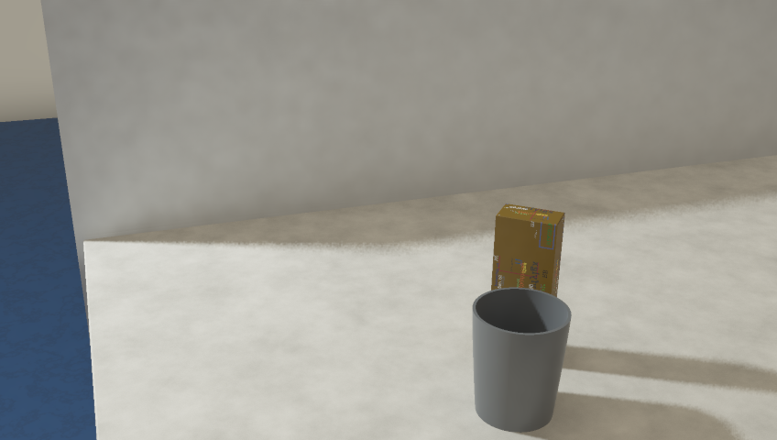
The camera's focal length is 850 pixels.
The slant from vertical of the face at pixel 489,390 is 5 degrees.
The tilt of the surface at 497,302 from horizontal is 87 degrees.
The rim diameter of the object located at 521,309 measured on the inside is 84 mm.
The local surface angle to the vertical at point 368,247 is 90 degrees.
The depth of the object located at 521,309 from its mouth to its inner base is 104 mm.
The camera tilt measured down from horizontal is 23 degrees.
